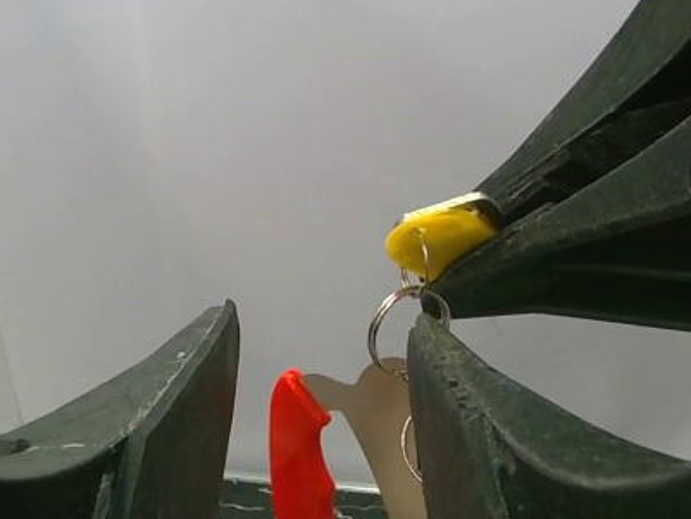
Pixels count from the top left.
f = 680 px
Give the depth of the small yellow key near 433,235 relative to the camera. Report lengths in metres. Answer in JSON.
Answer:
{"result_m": 0.151}
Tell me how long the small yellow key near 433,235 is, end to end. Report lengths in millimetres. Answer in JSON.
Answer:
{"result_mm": 25}
